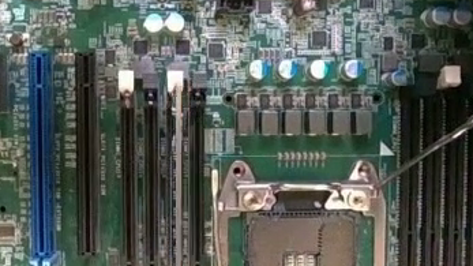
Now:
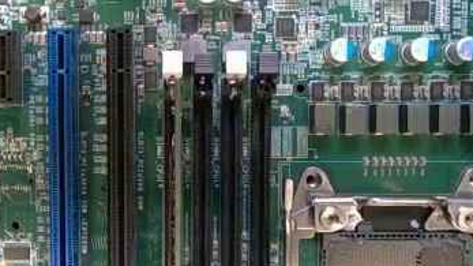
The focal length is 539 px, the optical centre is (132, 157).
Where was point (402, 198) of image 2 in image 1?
[307, 184]
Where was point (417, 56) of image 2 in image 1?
[315, 74]
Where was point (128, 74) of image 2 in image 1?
[93, 88]
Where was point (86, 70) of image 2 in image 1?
[59, 84]
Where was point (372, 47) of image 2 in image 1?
[281, 67]
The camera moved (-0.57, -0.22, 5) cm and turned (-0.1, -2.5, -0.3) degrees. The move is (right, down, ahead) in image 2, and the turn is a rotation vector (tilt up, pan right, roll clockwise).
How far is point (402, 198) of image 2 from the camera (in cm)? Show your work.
Match in image 1: (307, 184)
Lens distortion: small
With the camera's turn undone = (307, 184) rotated by (0.1, 2.5, 0.3) degrees = (333, 184)
Shift in x = 333 − 402 = -69 px
Pixels from centre = 333 − 132 = 201 px
Depth = (focal length × move right − pixels from centre × move ahead) / shift = (539 × (-0.57) − 201 × 5) / (-69) = (-307.23 − 1005) / (-69) = -1312.23 / (-69) = 19.0 cm
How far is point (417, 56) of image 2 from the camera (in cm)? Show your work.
Match in image 1: (315, 74)
Lens distortion: small
With the camera's turn undone = (315, 74) rotated by (0.1, 2.5, 0.3) degrees = (342, 73)
Shift in x = 342 − 417 = -75 px
Pixels from centre = 342 − 132 = 210 px
Depth = (focal length × move right − pixels from centre × move ahead) / shift = (539 × (-0.57) − 210 × 5) / (-75) = (-307.23 − 1050) / (-75) = -1357.23 / (-75) = 18.1 cm
